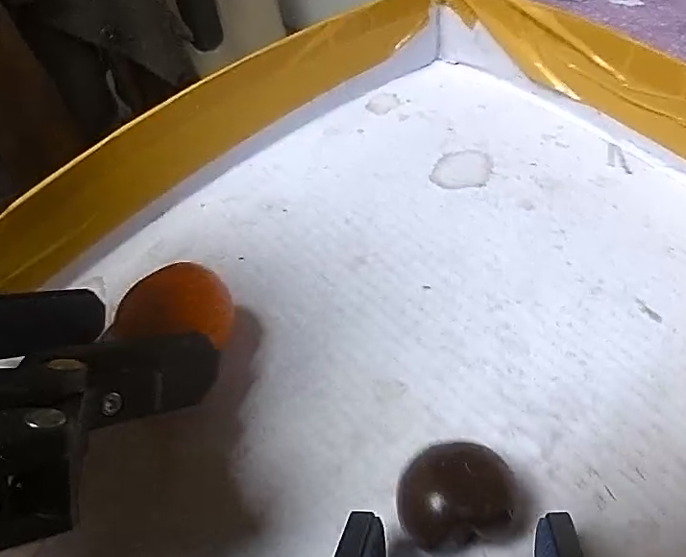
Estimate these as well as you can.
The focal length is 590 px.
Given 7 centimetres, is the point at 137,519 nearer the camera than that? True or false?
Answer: false
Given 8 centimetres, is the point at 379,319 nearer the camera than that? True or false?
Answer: false
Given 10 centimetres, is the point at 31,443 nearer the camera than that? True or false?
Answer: true
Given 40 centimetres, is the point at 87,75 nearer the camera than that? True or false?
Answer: false
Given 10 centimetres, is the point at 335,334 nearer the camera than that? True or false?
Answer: false
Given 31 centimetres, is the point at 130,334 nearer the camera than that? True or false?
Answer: true
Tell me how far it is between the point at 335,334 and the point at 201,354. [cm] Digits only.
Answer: 4
